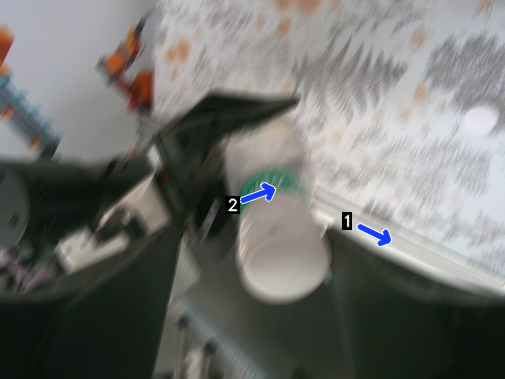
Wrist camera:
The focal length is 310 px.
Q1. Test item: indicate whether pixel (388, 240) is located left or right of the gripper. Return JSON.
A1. {"answer": "right"}

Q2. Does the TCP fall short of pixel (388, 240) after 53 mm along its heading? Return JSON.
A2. {"answer": true}

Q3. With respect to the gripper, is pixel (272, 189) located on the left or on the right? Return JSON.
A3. {"answer": "right"}

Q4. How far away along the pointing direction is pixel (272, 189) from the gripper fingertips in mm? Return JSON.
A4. {"answer_mm": 18}

